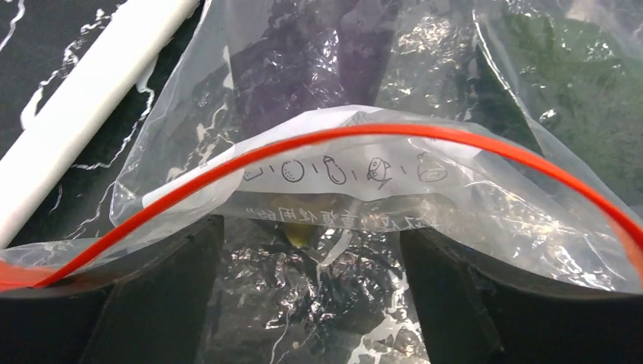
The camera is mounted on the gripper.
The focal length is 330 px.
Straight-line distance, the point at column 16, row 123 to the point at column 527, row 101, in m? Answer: 0.293 meters
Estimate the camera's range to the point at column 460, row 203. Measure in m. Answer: 0.164 meters
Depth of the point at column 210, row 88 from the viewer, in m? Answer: 0.188 meters
